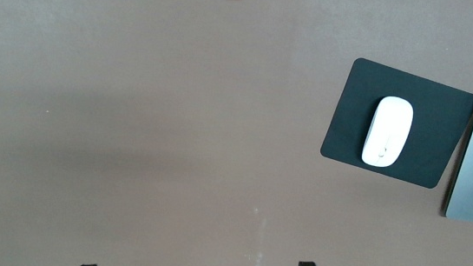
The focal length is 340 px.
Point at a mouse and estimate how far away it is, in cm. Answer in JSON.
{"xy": [390, 123], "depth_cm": 50.0}
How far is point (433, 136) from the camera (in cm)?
53.4
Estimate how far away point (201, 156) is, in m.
0.55
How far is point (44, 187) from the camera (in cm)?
57.0
